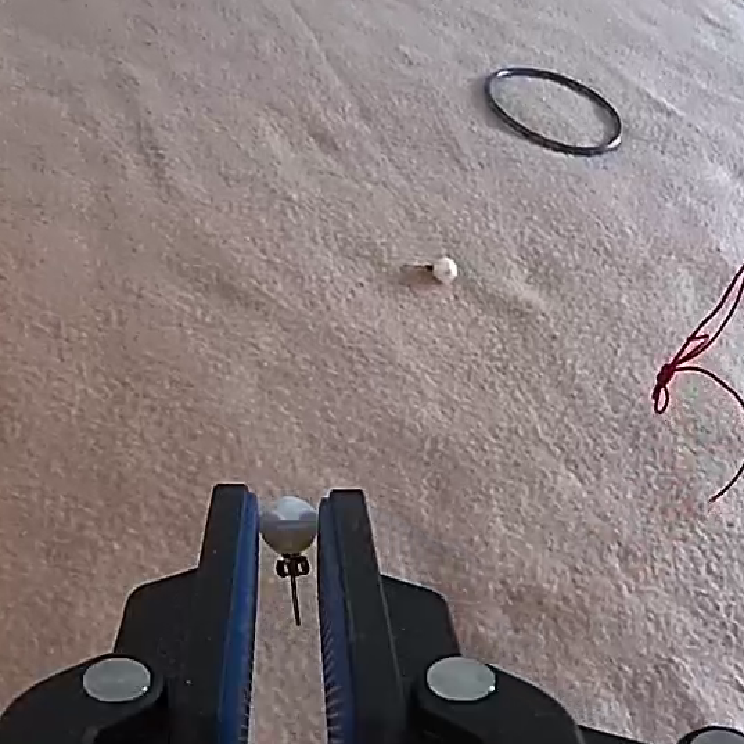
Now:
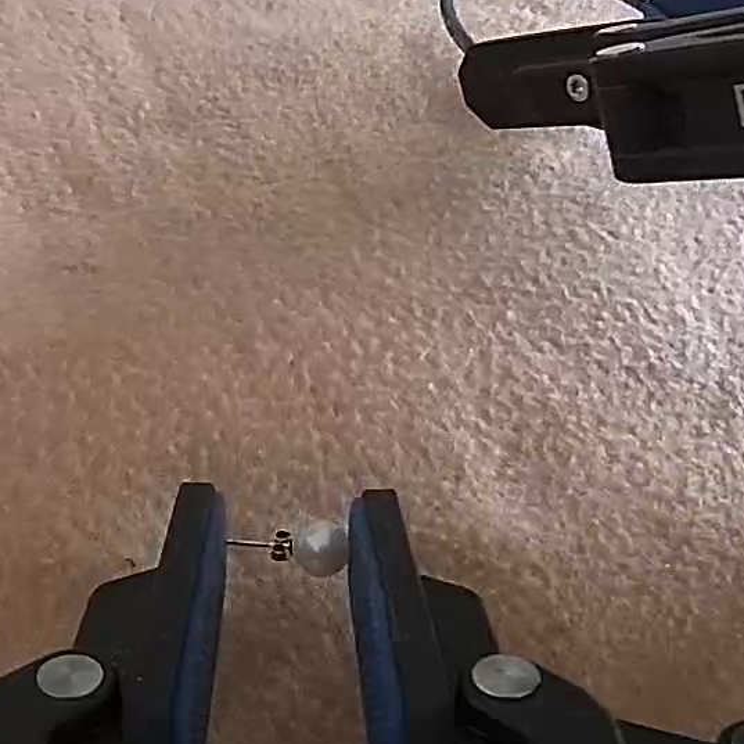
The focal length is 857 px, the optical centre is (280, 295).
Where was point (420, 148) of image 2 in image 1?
[492, 142]
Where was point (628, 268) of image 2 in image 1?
[599, 207]
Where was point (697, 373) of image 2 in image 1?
[632, 256]
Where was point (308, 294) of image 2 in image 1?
[437, 195]
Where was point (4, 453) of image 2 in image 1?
[298, 238]
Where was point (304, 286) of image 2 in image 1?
[435, 192]
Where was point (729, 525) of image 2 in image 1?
[643, 318]
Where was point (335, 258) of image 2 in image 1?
[450, 183]
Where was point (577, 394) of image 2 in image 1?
[566, 253]
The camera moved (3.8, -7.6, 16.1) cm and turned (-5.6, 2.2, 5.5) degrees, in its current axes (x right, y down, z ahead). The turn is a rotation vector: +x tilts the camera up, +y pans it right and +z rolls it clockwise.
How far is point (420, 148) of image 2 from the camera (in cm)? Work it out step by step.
In image 1: (492, 142)
Lens distortion: too large to triangulate
Depth ~ 19.7 cm
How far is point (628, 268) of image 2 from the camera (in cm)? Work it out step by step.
In image 1: (599, 207)
Lens distortion: too large to triangulate
Depth ~ 17.9 cm
